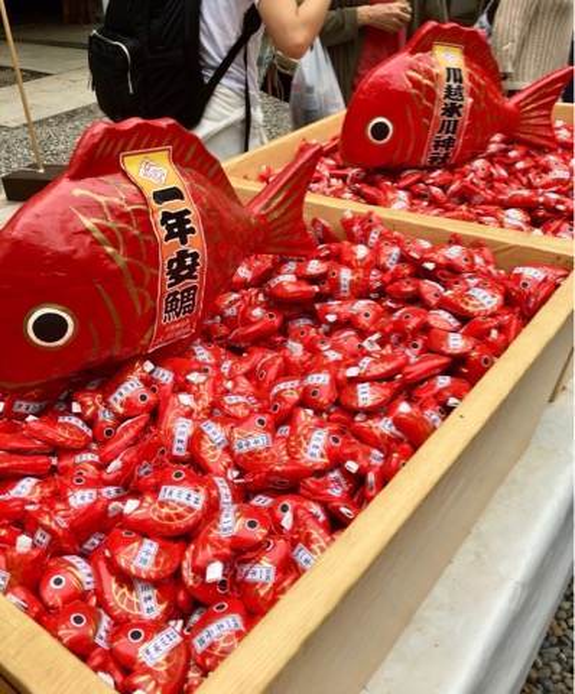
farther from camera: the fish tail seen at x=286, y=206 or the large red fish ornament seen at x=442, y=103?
the large red fish ornament
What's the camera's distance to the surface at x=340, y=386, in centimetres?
125 cm
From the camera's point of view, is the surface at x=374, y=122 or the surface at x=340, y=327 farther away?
the surface at x=374, y=122
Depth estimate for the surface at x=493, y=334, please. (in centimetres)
130 cm
